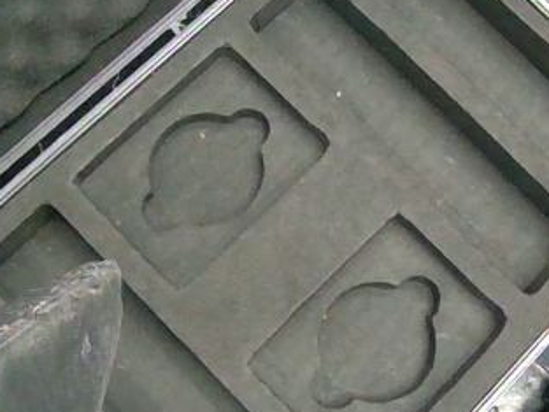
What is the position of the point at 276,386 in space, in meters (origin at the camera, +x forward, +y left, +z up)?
(0.323, -0.002, -0.076)

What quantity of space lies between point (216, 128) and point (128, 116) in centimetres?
4.1

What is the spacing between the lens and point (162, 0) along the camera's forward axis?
1.132ft

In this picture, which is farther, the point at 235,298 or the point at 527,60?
the point at 527,60

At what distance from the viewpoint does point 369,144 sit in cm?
32.8

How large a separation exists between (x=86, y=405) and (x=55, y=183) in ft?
0.683

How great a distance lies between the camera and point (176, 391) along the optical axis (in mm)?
332

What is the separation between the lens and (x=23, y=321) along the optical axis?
11.3 centimetres

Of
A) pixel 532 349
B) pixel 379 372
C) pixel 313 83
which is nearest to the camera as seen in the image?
pixel 532 349

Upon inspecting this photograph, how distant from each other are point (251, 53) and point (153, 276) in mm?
106

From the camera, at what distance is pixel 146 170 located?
342mm

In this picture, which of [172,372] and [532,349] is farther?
[172,372]

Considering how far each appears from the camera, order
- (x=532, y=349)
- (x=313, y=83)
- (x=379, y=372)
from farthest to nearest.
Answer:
1. (x=313, y=83)
2. (x=379, y=372)
3. (x=532, y=349)

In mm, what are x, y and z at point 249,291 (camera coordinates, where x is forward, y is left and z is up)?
(318, 9, -36)

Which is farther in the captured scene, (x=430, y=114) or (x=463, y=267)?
(x=430, y=114)

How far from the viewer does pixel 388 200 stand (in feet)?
1.062

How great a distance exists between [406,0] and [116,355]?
21.2 cm

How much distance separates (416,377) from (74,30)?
0.212 metres

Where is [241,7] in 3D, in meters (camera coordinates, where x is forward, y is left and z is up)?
(0.341, 0.014, 0.089)

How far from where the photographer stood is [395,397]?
1.073ft

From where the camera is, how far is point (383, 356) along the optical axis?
0.333m

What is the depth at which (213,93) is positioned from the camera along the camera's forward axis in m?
0.346

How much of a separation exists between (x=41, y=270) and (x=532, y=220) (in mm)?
222
